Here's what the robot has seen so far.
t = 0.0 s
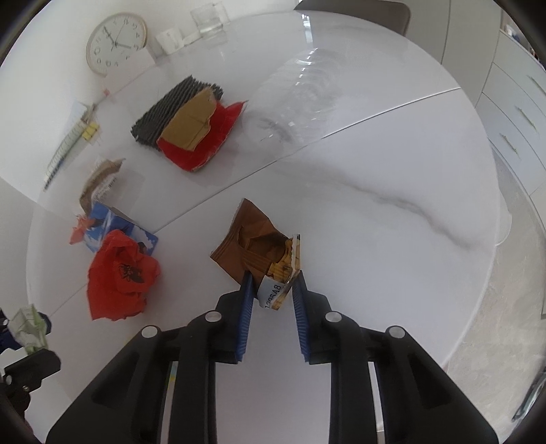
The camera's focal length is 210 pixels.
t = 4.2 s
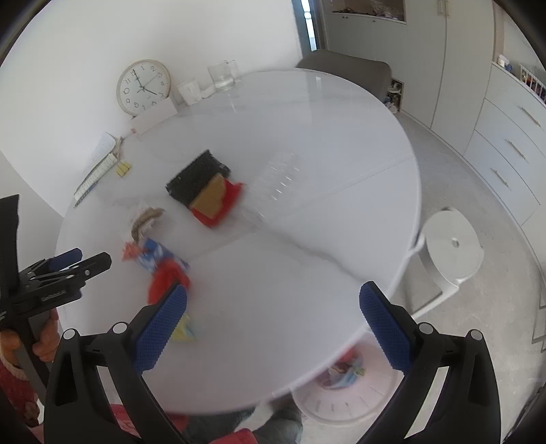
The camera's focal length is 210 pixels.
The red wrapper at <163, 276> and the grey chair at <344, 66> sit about 83.3 centimeters from each other.
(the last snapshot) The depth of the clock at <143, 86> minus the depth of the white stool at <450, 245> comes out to 8.0 centimeters.
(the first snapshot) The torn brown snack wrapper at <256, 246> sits 12.8 centimeters from the camera.
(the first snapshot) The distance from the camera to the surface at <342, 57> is 24.1 centimeters.
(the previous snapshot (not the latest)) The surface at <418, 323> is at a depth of 10.7 centimeters.
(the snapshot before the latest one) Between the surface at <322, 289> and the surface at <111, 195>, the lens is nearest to the surface at <322, 289>.
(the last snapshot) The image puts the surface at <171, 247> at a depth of 35.2 centimeters.
